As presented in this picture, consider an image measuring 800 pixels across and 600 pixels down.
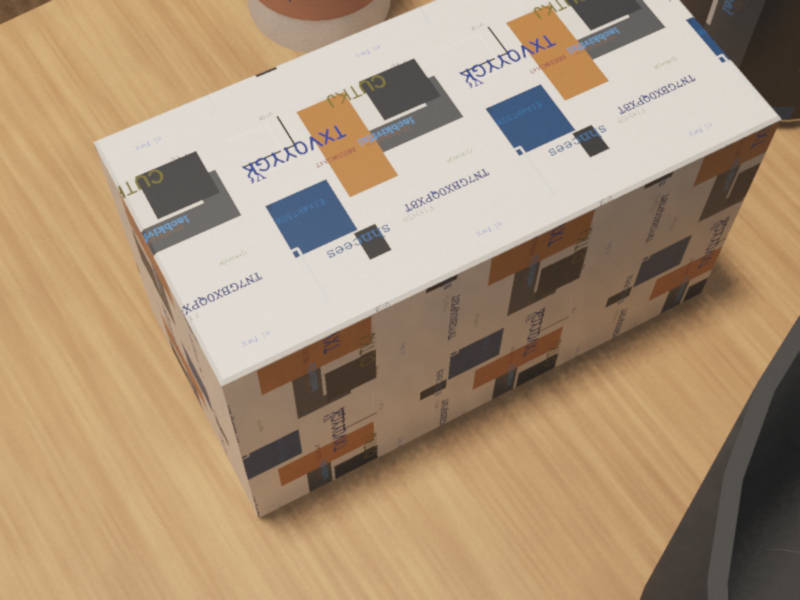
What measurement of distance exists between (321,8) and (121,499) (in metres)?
0.153

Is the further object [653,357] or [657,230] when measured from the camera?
[653,357]

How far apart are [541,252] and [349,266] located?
0.043m

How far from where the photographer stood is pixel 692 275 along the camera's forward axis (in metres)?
0.324

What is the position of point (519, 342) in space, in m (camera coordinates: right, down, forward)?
(0.029, 0.010, 0.300)

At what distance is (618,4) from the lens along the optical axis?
28.5cm

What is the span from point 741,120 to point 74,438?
0.597 ft

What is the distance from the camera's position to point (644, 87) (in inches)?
10.76

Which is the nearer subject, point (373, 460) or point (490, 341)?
point (490, 341)

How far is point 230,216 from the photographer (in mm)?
256

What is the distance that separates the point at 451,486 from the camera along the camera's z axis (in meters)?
0.313

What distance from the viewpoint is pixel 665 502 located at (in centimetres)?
31.1

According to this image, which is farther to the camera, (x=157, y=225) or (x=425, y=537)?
(x=425, y=537)

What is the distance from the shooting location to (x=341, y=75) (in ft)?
0.900

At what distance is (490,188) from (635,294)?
0.233 ft

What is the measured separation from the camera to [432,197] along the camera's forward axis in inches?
10.19

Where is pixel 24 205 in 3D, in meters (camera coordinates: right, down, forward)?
(-0.107, -0.027, 0.352)
